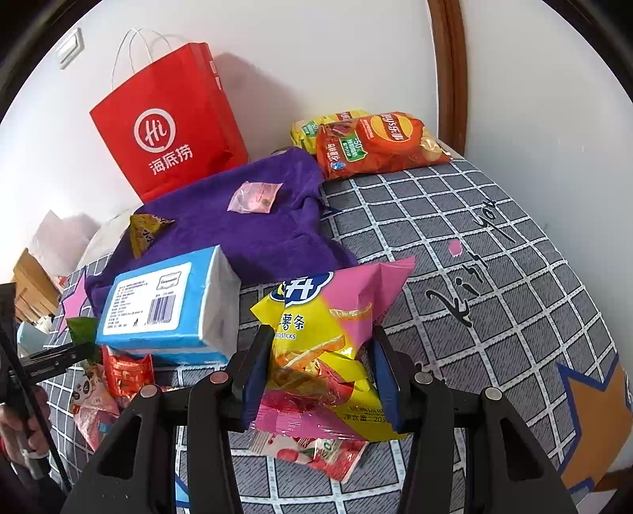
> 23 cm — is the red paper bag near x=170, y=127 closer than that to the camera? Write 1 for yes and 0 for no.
0
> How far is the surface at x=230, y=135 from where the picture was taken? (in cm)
~35.8 cm
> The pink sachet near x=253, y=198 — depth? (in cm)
~30.5 cm
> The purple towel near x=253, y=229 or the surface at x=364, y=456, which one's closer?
the surface at x=364, y=456
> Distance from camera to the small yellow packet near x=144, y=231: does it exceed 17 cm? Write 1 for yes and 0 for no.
1
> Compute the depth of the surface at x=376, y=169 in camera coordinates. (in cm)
~31.1 cm
